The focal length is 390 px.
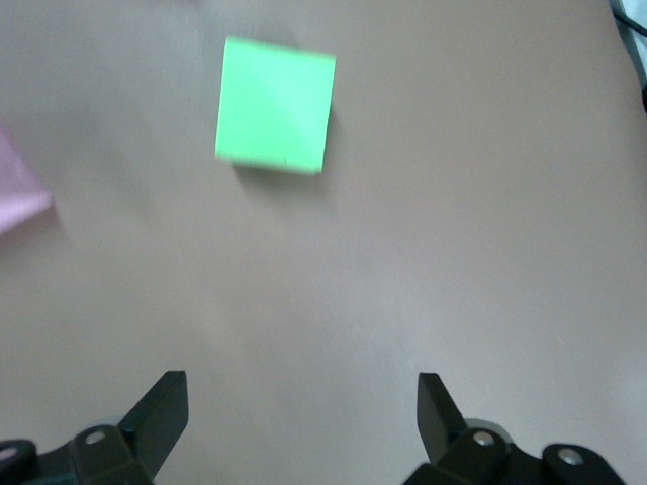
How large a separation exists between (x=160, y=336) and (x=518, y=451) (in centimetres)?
25.4

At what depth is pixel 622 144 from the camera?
31.0cm

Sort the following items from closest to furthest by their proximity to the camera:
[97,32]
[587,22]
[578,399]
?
[97,32] < [587,22] < [578,399]

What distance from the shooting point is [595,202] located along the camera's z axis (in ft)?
1.034

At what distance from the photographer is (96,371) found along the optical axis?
0.944 ft

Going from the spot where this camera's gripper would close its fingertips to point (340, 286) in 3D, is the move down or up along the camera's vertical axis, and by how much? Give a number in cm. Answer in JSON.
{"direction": "up", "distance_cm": 3.2}

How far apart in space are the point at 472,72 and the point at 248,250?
0.210 metres

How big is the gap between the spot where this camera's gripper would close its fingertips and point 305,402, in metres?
0.159

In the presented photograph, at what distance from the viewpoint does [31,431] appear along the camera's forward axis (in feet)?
0.951

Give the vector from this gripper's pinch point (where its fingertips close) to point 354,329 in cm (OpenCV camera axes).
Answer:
(3.2, 0.3, 14.3)

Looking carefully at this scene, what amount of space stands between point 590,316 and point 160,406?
13.67 inches

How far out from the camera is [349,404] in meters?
0.317

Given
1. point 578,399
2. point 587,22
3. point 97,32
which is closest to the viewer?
point 97,32

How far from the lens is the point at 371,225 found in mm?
296

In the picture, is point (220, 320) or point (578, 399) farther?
point (578, 399)

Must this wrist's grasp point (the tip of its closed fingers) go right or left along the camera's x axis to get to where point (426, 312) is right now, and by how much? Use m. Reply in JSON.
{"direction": "right", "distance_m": 0.090}

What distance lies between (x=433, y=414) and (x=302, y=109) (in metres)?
0.166

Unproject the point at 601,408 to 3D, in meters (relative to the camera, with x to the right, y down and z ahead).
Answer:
(0.247, 0.146, 0.349)

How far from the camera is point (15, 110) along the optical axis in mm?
254

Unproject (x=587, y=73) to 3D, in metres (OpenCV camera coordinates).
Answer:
(0.199, -0.133, 0.297)

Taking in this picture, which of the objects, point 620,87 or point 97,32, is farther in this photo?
point 620,87

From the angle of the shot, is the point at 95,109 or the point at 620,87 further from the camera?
the point at 620,87

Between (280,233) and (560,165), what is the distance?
225 mm

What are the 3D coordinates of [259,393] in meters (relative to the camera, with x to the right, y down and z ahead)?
(-0.052, 0.114, 0.304)

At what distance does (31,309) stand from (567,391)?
0.434 m

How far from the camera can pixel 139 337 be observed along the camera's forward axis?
287 mm

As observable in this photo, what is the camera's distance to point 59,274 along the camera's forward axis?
27.4cm
